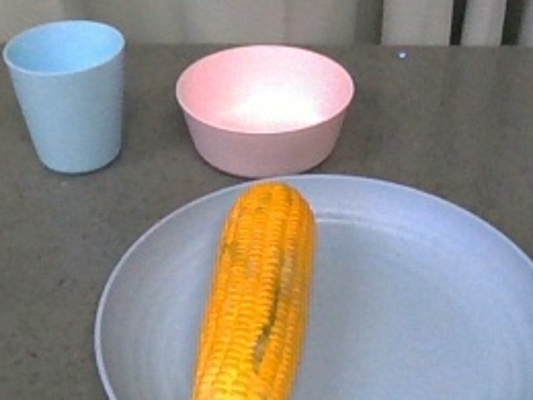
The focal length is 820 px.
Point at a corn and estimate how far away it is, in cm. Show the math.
Pixel: (255, 316)
Edges: (206, 313), (304, 332)
Size in pixels = sqrt((304 - 206)**2 + (332 - 313)**2) = 100 px
Physical size ~ 4.6 cm
Depth = focal length * physical size / size in pixels = 820 * 4.6 / 100 = 37.7 cm
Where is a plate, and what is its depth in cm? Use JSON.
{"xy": [433, 386], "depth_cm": 38.9}
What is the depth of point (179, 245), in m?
0.455
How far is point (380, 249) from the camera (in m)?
0.471
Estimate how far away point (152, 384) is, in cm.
38.6
